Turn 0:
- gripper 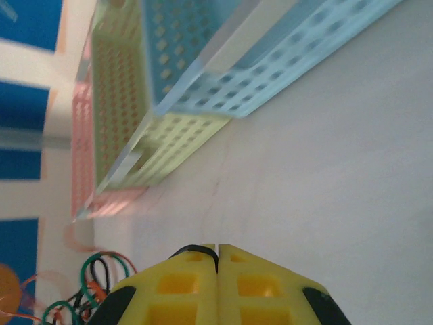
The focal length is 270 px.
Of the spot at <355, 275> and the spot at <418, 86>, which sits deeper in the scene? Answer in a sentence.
Between the spot at <418, 86> and the spot at <355, 275>, the one that lies farther from the camera is the spot at <355, 275>.
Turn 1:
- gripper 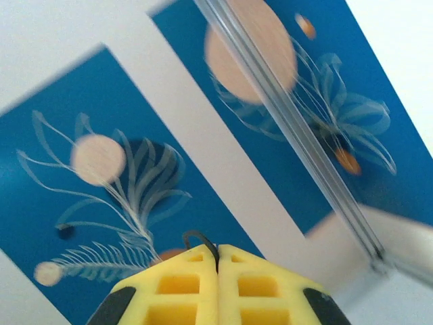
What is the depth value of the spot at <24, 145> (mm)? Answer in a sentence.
From where the picture was taken, the spot at <24, 145> is about 523 mm away.
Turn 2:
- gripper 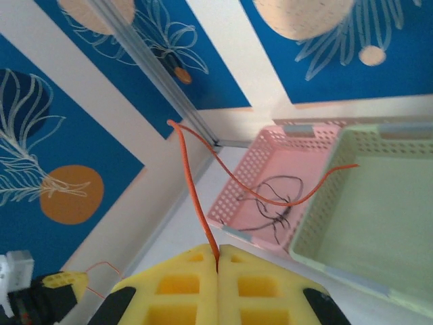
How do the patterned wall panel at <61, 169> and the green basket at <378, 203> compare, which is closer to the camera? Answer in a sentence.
From the camera's viewpoint, the closer of the patterned wall panel at <61, 169> and the green basket at <378, 203> is the green basket.
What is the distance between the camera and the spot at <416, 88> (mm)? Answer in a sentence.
The spot at <416, 88> appears at a camera distance of 421 mm.
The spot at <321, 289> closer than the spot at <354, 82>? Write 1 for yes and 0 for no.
1
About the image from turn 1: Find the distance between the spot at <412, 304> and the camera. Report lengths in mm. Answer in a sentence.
The distance between the camera and the spot at <412, 304> comes out to 492 mm.
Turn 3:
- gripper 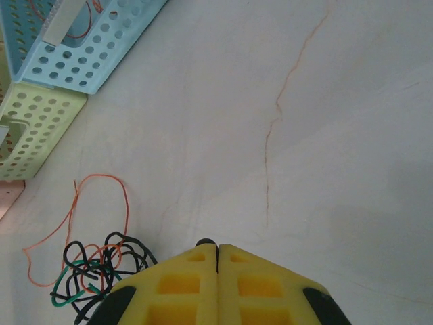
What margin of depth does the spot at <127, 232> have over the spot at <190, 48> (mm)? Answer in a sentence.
The depth of the spot at <127, 232> exceeds that of the spot at <190, 48> by 36 mm.
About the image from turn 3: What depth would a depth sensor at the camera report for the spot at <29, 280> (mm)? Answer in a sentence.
Along the camera's viewing axis, the spot at <29, 280> is 404 mm out.
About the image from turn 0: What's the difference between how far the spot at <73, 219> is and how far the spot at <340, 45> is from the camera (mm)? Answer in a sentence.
From the viewpoint, the spot at <73, 219> is farther than the spot at <340, 45> by approximately 311 mm.
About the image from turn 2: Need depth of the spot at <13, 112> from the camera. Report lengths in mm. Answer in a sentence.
In camera coordinates, the spot at <13, 112> has a depth of 612 mm.
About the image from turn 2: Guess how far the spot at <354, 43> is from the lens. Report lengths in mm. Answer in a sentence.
The spot at <354, 43> lies at roughly 421 mm from the camera.
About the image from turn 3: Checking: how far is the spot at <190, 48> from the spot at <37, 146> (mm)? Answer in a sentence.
The distance of the spot at <190, 48> from the spot at <37, 146> is about 262 mm.
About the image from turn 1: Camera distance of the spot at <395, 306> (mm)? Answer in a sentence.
The distance from the camera to the spot at <395, 306> is 506 mm.
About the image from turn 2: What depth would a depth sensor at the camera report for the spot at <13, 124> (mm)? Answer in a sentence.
The depth at the spot at <13, 124> is 614 mm.
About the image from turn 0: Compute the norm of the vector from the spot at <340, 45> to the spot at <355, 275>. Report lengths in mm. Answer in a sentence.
In the real scene, the spot at <340, 45> and the spot at <355, 275> are separated by 135 mm, point to point.
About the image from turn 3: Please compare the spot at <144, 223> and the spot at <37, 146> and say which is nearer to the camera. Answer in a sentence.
Of the spot at <144, 223> and the spot at <37, 146>, the lower depth value goes to the spot at <144, 223>.
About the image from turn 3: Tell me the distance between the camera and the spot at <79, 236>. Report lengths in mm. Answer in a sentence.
As far as I can tell, the spot at <79, 236> is 327 mm from the camera.
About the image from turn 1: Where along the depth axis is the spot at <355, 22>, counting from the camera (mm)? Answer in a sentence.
The estimated depth of the spot at <355, 22> from the camera is 325 mm.
